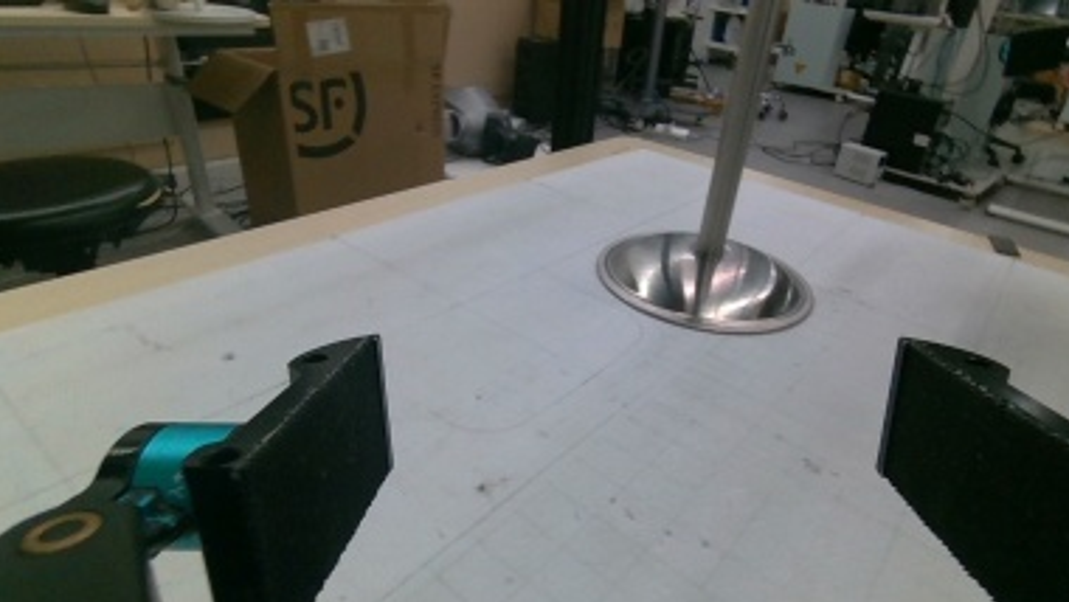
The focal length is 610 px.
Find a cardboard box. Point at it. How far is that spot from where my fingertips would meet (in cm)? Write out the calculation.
Where the fingertips would meet: at (626, 378), depth ≈ 11.4 cm
Cardboard box: at (330, 97), depth ≈ 156.6 cm
Ahead = object depth - fingertip depth = 156.6 - 11.4 = 145.2 cm
Right of the fingertips ≈ -63.7 cm
Down from the fingertips ≈ -62.8 cm
Straight-line distance = √(ahead² + right² + down²) = √(145.2² + (-63.7)² + (-62.8)²) = 170.5 cm
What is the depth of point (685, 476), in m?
0.26
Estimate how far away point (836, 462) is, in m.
0.28
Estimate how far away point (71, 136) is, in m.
1.56
